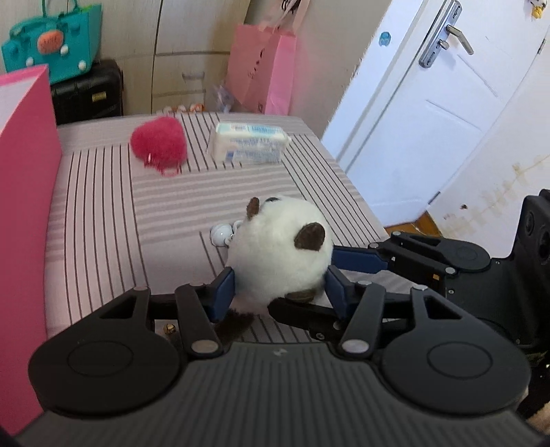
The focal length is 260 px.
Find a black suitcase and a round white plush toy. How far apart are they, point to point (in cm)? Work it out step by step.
Black suitcase: at (92, 95), depth: about 55.9 cm
Round white plush toy: at (281, 249), depth: about 13.9 cm
Difference across the image: about 66.8 cm
Depth difference = 55.9 - 13.9 = 42.0 cm
Straight-line distance = sqrt(difference across the image^2 + depth difference^2) = sqrt(66.8^2 + 42.0^2) = 78.9 cm
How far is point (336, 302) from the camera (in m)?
0.12
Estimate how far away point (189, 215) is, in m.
0.23
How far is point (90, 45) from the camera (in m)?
0.47
